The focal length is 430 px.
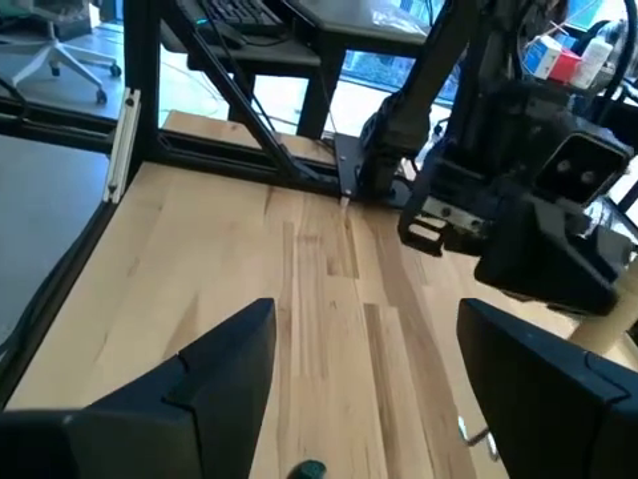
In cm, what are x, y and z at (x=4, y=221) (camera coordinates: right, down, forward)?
(-112.3, -6.4, 156.6)

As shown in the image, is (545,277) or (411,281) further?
(411,281)

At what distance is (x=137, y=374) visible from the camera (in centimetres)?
39.0

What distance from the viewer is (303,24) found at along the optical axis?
1.026m

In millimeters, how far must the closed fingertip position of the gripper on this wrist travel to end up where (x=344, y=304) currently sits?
415

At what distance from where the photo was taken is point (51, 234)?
1.568 meters

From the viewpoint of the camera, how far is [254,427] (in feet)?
0.285

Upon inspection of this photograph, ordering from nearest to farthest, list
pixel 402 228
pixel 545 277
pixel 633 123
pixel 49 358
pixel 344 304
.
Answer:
pixel 545 277, pixel 402 228, pixel 49 358, pixel 344 304, pixel 633 123

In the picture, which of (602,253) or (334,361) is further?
(334,361)

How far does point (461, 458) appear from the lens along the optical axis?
0.403 metres

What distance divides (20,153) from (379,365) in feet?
6.626

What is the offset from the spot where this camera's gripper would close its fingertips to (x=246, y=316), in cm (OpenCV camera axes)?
(-3.0, -0.2, -1.6)

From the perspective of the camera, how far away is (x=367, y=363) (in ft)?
1.509

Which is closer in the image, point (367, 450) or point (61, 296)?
point (367, 450)

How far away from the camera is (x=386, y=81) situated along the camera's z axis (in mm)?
3393

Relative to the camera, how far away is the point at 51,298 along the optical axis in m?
0.426

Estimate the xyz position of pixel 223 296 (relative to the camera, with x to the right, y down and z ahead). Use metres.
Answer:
(-0.105, 0.063, 0.483)

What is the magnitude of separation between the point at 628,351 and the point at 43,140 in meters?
0.878

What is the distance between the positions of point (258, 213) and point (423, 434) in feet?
1.162

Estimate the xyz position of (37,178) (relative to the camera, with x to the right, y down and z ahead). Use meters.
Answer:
(-1.143, -0.246, 1.781)

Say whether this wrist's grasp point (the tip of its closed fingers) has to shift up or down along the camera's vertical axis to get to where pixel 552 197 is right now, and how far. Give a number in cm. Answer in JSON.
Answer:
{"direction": "up", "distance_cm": 4.7}

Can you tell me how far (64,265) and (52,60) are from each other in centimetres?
258.7

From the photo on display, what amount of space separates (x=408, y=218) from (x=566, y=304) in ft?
0.340

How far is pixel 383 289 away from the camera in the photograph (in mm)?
556

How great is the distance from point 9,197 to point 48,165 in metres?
0.253

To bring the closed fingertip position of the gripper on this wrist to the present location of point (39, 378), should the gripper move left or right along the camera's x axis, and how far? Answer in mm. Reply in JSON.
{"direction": "left", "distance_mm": 249}

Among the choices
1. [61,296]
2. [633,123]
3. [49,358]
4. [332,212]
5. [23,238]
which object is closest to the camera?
[49,358]
